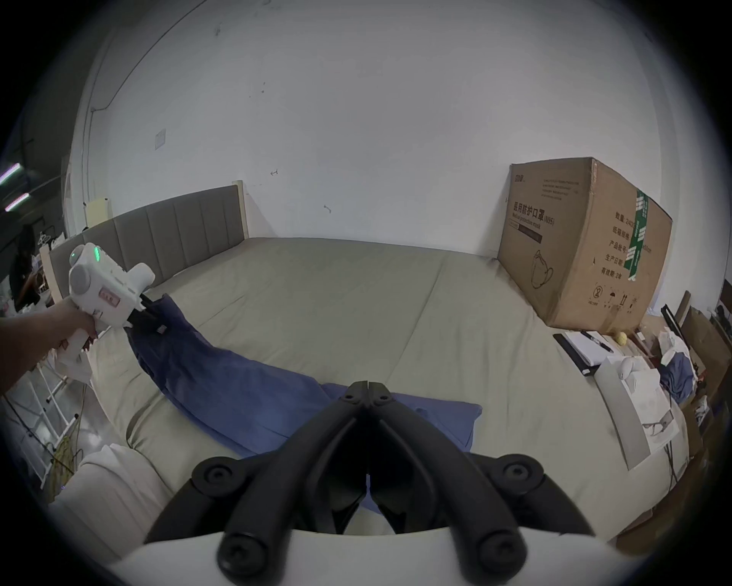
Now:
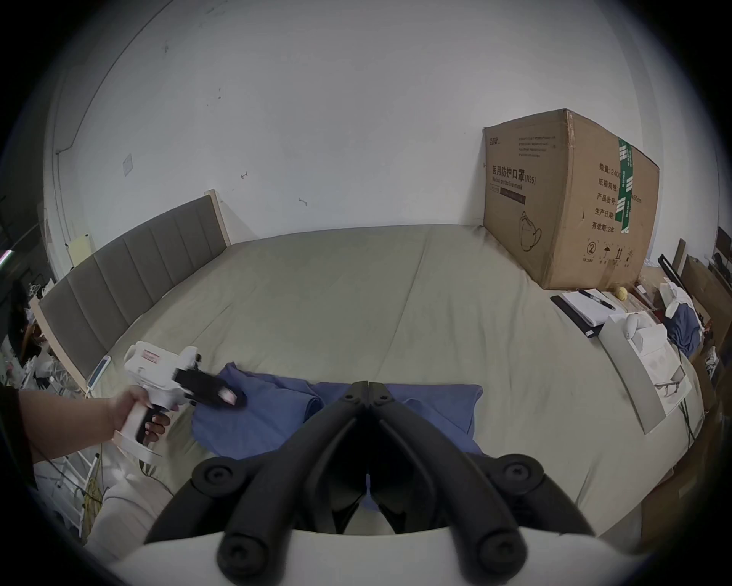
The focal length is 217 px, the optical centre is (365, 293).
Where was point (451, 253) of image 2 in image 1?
[464, 280]
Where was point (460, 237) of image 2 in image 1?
[474, 267]
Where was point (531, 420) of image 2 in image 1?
[523, 444]
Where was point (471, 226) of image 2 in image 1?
[486, 257]
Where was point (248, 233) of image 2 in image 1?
[268, 230]
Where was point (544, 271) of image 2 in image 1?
[550, 309]
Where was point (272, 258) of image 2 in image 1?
[289, 258]
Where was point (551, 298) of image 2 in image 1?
[554, 335]
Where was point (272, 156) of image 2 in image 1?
[304, 160]
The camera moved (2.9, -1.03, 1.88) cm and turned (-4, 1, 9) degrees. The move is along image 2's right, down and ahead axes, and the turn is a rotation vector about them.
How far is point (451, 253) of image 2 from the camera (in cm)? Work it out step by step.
Match in image 1: (464, 280)
Lens distortion: small
Corrected for the turn = (464, 280) rotated by (4, -1, -9) degrees = (456, 250)
Parallax in x = 456 − 451 = 5 px, too small to triangulate
Depth ≈ 69.9 cm
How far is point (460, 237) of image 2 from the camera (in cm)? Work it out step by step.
Match in image 1: (474, 267)
Lens distortion: too large to triangulate
Depth ≈ 82.2 cm
